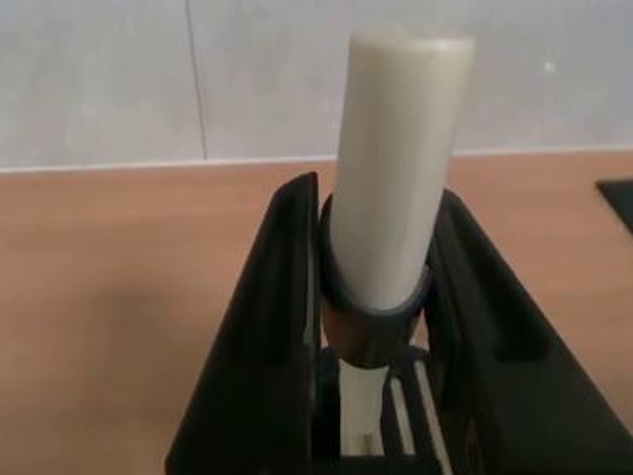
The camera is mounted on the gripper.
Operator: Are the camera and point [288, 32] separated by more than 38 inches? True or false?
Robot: false
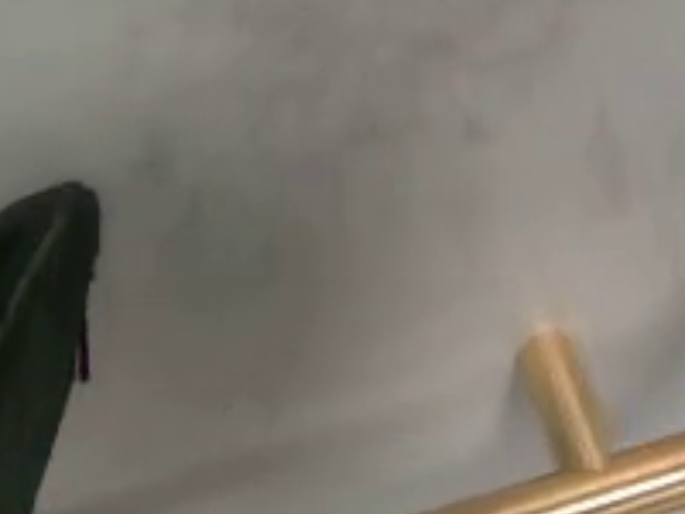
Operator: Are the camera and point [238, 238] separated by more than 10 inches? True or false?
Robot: false
